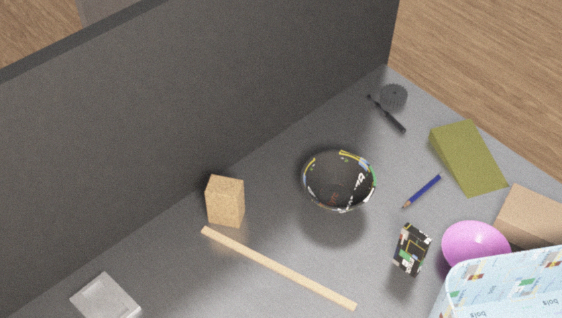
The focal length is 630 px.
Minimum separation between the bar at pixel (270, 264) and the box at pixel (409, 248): 8.2 centimetres
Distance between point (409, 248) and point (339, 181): 16.6 centimetres
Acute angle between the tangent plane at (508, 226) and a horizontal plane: 89°
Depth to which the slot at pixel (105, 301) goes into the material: 0.6 centimetres
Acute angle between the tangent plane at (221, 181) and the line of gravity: 90°
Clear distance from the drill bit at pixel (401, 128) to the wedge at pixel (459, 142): 3.5 centimetres
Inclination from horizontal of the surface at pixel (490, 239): 45°
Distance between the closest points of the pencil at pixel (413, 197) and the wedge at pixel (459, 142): 1.2 centimetres
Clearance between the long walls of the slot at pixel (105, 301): 2.8 centimetres
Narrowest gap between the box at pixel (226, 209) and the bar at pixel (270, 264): 0.9 centimetres
